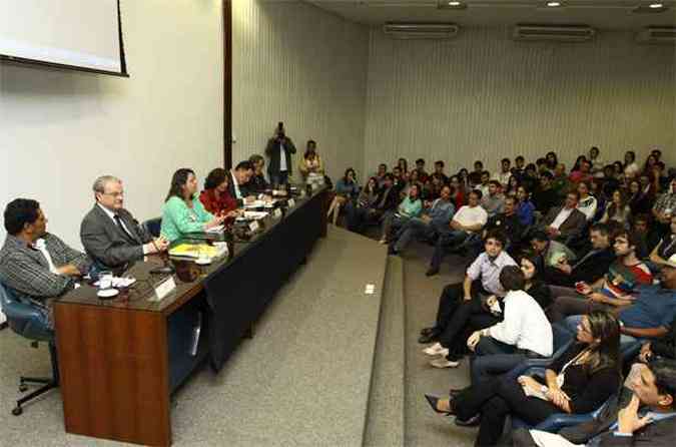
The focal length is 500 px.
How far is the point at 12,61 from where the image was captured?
10.2ft

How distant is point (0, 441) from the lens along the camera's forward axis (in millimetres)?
2254

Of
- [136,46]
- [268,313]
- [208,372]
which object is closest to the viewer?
[208,372]

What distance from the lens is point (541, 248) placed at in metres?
4.49

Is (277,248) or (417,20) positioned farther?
(417,20)

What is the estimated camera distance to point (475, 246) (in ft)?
18.8

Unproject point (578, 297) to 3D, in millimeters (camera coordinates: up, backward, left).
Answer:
(-556, -3814, -1817)

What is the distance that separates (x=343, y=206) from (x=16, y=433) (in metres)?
5.72

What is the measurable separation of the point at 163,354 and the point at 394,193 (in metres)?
5.62

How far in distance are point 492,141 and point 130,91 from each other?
23.5ft

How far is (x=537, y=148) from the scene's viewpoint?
9.72 meters

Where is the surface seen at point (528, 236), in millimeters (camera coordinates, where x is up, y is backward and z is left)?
(-144, -5805, -2189)

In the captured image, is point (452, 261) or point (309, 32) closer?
point (452, 261)

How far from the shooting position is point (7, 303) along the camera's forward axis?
8.00 feet

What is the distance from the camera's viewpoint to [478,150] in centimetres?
987

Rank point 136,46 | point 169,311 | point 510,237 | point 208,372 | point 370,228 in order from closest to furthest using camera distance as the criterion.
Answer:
point 169,311
point 208,372
point 136,46
point 510,237
point 370,228

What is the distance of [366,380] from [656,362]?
146 cm

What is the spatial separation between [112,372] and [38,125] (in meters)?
2.28

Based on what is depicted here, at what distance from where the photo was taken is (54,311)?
7.17 feet

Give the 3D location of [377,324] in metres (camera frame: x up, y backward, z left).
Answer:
(-0.75, -3.74, -0.29)

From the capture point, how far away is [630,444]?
2025 mm

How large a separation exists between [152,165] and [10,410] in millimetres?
2940

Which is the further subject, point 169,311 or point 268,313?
point 268,313
